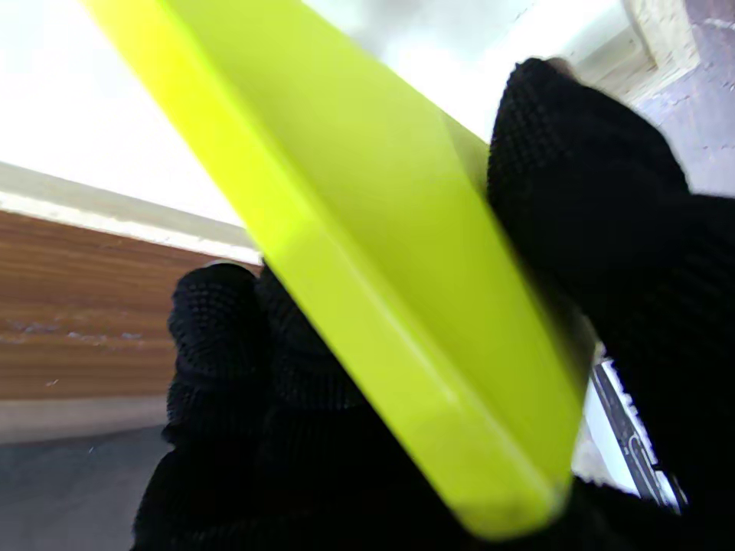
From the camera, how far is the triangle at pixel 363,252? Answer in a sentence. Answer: That's 5.6 centimeters.
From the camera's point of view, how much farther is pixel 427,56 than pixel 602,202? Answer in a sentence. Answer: The gap is 4.1 centimeters.
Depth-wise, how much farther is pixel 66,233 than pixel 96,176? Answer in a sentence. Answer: It's 3.2 centimeters deeper.
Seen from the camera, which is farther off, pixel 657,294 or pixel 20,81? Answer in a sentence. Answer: The farther one is pixel 20,81.
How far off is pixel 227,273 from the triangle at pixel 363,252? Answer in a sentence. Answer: My estimate is 4.7 centimeters.
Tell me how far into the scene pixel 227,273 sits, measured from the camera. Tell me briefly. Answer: 9.1 centimeters, roughly.
